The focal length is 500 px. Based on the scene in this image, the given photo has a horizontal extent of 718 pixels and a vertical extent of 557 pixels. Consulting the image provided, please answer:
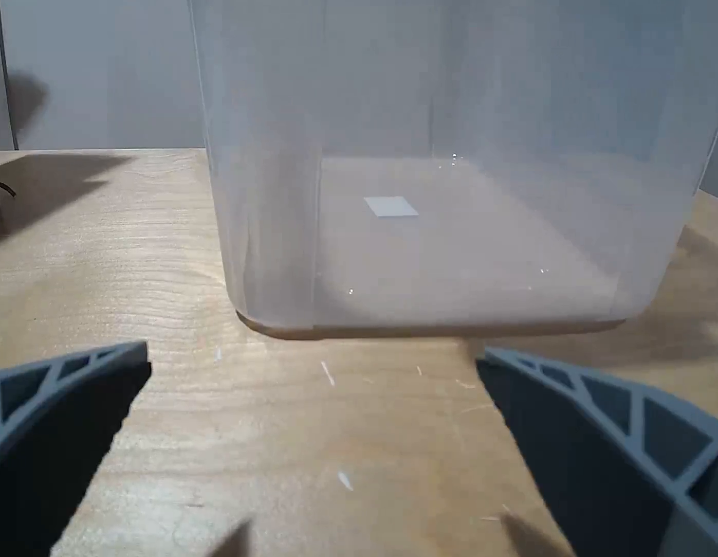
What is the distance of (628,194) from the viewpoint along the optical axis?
22.2cm

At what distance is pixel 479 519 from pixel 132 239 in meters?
0.280

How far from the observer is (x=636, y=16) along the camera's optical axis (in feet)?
0.574

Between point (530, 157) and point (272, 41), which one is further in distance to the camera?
point (530, 157)

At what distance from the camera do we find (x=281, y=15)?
0.160 meters

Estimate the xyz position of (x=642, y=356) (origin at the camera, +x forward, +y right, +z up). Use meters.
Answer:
(0.244, 0.137, -0.039)

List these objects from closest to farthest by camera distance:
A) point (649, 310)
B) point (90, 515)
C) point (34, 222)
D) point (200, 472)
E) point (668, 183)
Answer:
1. point (90, 515)
2. point (200, 472)
3. point (668, 183)
4. point (649, 310)
5. point (34, 222)

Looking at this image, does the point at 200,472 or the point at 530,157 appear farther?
the point at 530,157

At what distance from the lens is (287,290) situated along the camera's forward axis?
8.96 inches

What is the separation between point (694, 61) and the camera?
19.0cm

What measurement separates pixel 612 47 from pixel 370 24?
0.095m

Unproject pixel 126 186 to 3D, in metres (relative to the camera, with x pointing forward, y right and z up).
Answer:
(0.432, -0.211, 0.080)

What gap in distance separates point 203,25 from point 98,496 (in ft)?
0.552

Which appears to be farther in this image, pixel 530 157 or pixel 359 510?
pixel 530 157

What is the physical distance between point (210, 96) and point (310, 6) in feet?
0.174

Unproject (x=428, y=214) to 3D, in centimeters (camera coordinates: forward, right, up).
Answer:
(21.3, 3.0, 2.6)

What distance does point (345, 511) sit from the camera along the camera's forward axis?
0.535 feet

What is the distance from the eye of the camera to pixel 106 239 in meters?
0.333

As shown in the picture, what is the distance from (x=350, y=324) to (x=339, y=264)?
0.036 metres

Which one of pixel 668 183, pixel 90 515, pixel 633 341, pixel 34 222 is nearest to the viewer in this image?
pixel 90 515

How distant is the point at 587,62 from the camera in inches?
7.21

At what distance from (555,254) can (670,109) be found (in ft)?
0.262

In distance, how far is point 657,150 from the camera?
21.1 cm
